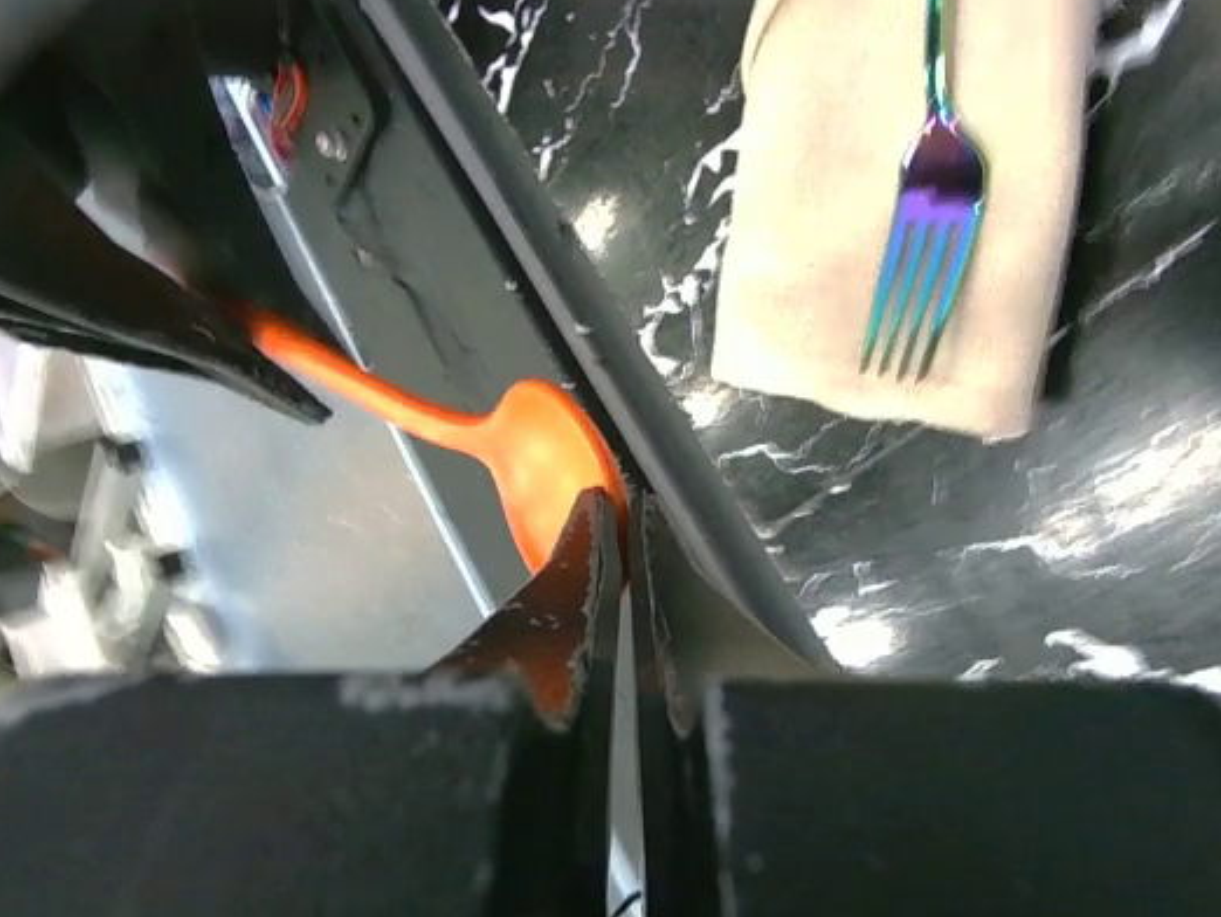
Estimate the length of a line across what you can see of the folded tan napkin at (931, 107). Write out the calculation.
Actual size: about 8.5 cm
Edges: (743, 81), (1082, 128)
Size in the image = sqrt((1082 - 743)^2 + (128 - 81)^2) = 342 px
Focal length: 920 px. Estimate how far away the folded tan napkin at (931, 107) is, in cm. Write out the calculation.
Depth = focal length * actual size / size in the image = 920 * 8.5 / 342 = 22.9 cm
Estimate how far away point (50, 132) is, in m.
0.161
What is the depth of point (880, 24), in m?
0.219
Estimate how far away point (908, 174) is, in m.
0.223
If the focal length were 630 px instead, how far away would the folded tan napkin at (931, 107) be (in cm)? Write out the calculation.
Depth = focal length * actual size / size in the image = 630 * 8.5 / 342 = 15.7 cm
